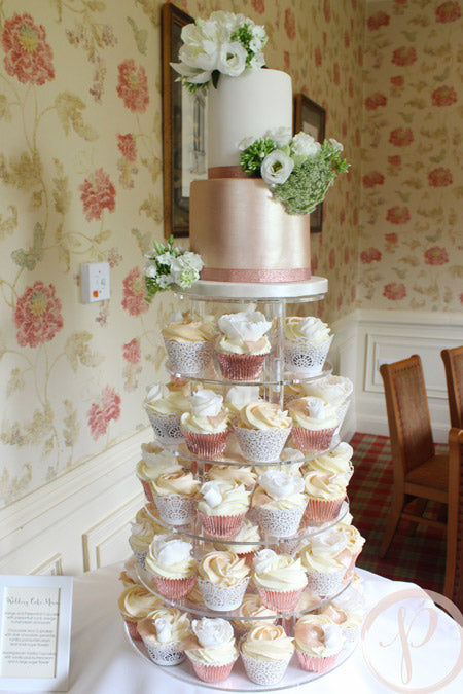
is the cupcake located at (243, 344) thinner than 1 inch across
No
What's the white flower bouquet located at (293, 167)'s width?
I'd estimate 4.9 inches.
Give the true size of the rose gold wedding cake located at (242, 198) along its longest axis.
10.5 inches or so.
If you measured straight from the cupcake located at (243, 344) to the white flower bouquet located at (293, 167) with a ruler, what would you get?
9.0 inches
Give the true size of the cupcake located at (243, 344) along its longest axis.
It measures roughly 3.8 inches.
